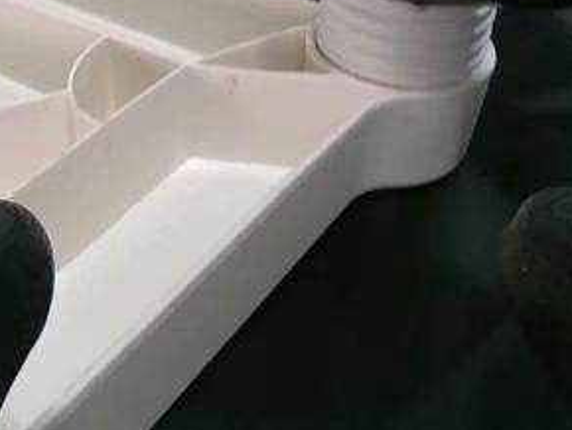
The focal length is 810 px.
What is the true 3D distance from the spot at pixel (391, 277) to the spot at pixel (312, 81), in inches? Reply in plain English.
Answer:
Between the spot at pixel (391, 277) and the spot at pixel (312, 81), the distance is 2.2in.
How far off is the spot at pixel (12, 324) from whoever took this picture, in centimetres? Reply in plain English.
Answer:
The camera is separated from the spot at pixel (12, 324) by 8.4cm.
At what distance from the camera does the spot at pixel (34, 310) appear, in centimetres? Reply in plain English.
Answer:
The z-distance from the camera to the spot at pixel (34, 310) is 9.1cm.
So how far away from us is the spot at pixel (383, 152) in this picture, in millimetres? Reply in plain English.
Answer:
The distance between the lens and the spot at pixel (383, 152) is 229mm.
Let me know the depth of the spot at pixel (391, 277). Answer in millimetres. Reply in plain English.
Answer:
In this image, the depth of the spot at pixel (391, 277) is roughly 218mm.
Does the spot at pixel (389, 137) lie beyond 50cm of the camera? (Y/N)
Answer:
N
